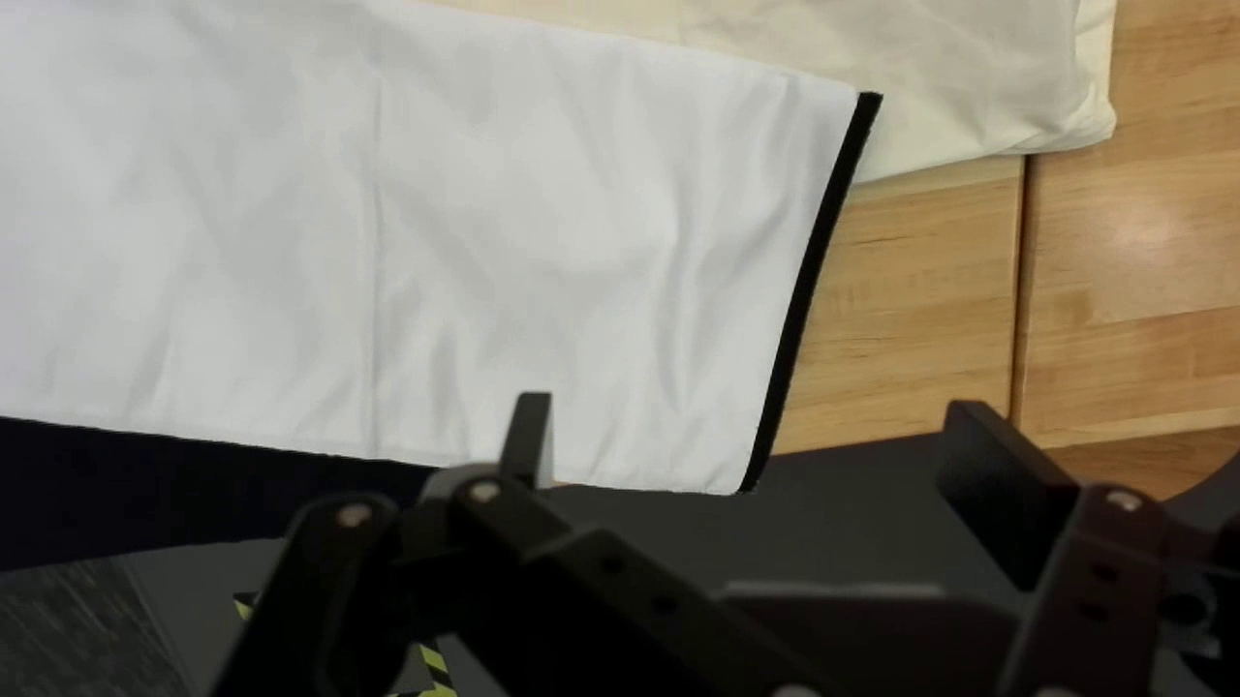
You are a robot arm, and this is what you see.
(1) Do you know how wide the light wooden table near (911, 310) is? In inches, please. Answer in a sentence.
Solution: The width across the light wooden table near (911, 310) works out to 5.3 inches.
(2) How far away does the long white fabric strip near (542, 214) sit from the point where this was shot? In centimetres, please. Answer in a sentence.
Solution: In this image, the depth of the long white fabric strip near (542, 214) is roughly 43.3 centimetres.
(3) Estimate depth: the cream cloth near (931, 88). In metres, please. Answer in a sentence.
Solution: Relative to the camera, the cream cloth near (931, 88) sits at a depth of 0.402 metres.
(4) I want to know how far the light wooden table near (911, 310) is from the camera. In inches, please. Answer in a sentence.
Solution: Along the camera's viewing axis, the light wooden table near (911, 310) is 18.2 inches out.
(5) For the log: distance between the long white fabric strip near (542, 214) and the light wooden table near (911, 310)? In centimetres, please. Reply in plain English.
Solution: Straight-line distance, the long white fabric strip near (542, 214) to the light wooden table near (911, 310): 24.5 centimetres.
